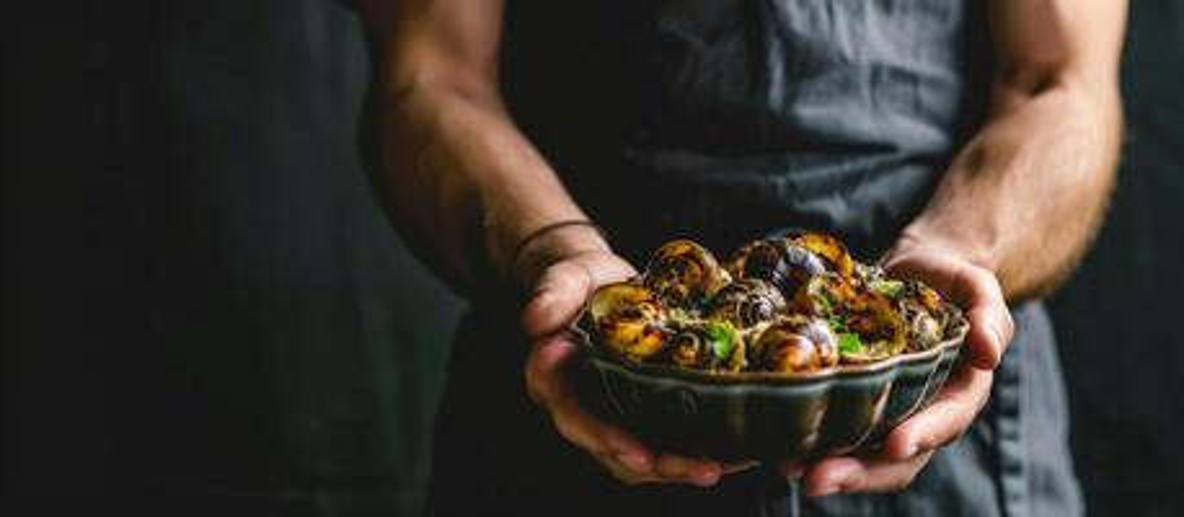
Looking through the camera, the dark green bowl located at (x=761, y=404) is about 101.4 cm away.
